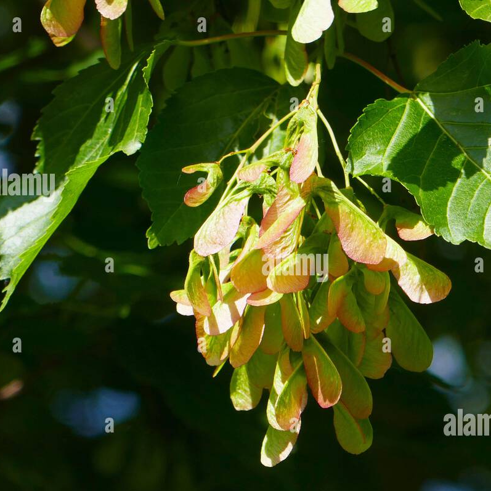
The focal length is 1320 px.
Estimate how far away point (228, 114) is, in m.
0.338
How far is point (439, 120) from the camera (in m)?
0.309
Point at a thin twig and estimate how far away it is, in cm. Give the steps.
Position in the image: (228, 37)
Endpoints: (174, 42), (286, 31)
Span in the image = √((286 − 174)² + (42 − 31)²) = 113 px
Physical span ≈ 2.9 cm
Distance from the camera = focal length × physical span / span in the image = 1320 × 2.9 / 113 = 33.9 cm
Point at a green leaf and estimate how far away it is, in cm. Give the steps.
Position in the image: (73, 154)
Endpoints: (0, 310), (164, 43)
Span in the image = √((164 − 0)² + (310 − 43)²) = 313 px
Physical span ≈ 8.1 cm
Distance from the camera = focal length × physical span / span in the image = 1320 × 8.1 / 313 = 34.2 cm
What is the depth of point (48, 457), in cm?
45.2
